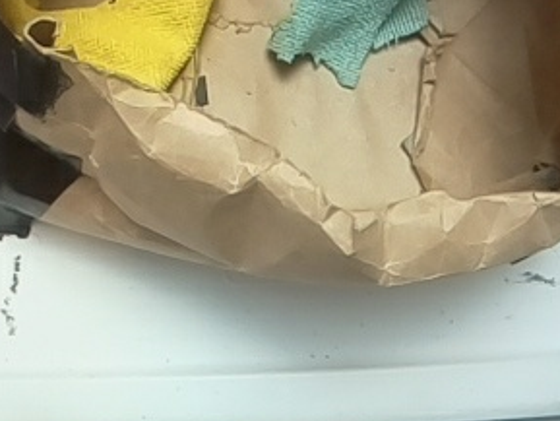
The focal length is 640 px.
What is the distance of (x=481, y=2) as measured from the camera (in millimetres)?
304

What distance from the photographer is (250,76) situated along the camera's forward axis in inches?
11.47

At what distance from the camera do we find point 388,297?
0.966ft

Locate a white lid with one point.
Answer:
[254, 346]

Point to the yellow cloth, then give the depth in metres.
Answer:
(132, 28), 0.275 metres

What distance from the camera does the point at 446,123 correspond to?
29.7 cm

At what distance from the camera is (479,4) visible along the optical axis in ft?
0.995

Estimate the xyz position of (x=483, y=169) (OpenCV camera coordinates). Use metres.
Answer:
(0.089, -0.018, 0.292)

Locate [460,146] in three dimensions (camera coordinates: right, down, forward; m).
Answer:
(0.080, -0.028, 0.295)

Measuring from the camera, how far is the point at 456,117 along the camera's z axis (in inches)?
11.70

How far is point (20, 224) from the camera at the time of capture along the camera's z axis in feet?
0.914

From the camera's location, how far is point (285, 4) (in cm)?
29.7
